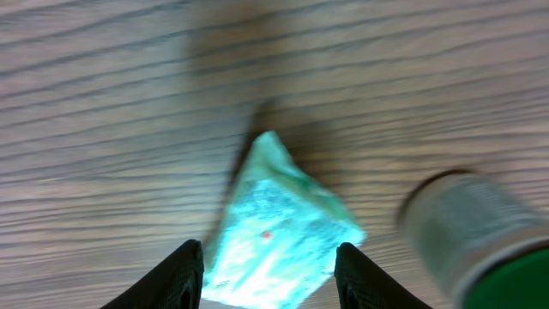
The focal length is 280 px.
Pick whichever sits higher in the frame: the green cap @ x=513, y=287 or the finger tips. The finger tips
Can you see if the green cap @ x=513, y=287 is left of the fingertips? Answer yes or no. No
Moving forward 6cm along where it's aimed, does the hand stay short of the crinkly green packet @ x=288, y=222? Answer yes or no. No
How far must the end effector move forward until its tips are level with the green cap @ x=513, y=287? 11mm
